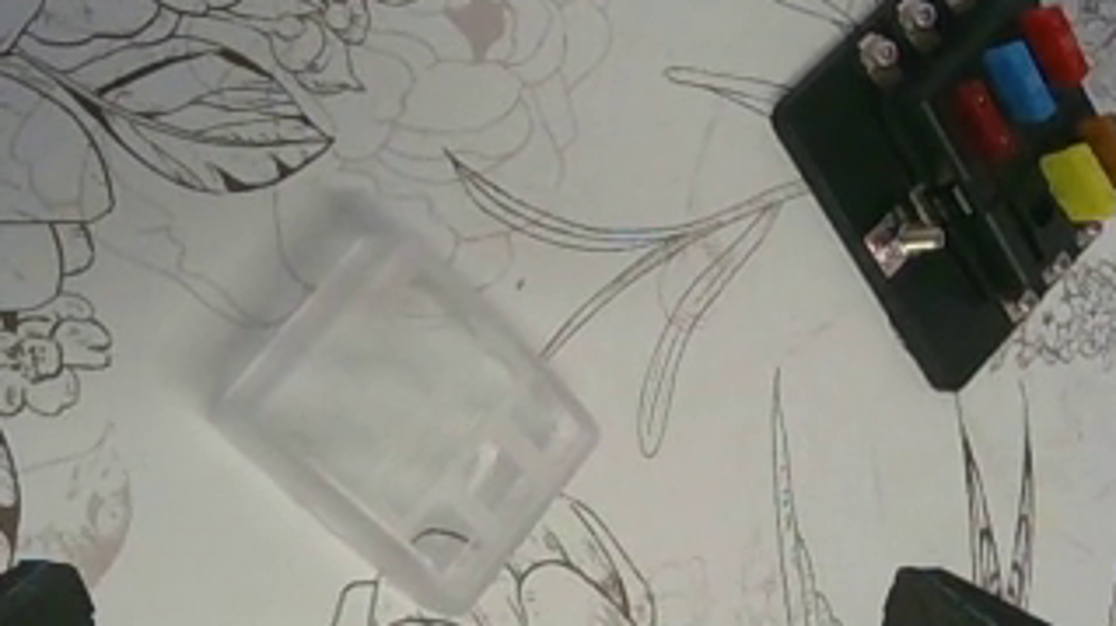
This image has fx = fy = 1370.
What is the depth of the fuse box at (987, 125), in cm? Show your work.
Physical size ≈ 7.2 cm
Edge pixels: (854, 259), (1077, 36)
Size in the image = √((1077 - 854)² + (259 - 36)²) = 315 px
Depth = focal length · physical size / size in the image = 1370 · 7.2 / 315 = 31.3 cm
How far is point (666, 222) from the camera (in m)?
0.300
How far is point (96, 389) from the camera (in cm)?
24.7
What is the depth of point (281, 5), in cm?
25.8
